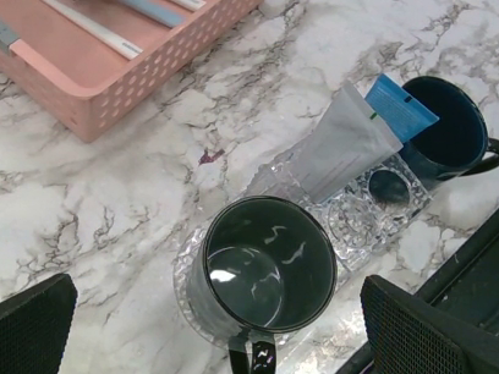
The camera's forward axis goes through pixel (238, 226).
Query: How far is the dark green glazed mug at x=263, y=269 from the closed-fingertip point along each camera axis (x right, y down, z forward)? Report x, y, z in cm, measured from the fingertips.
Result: (2.6, 1.6, 23.7)
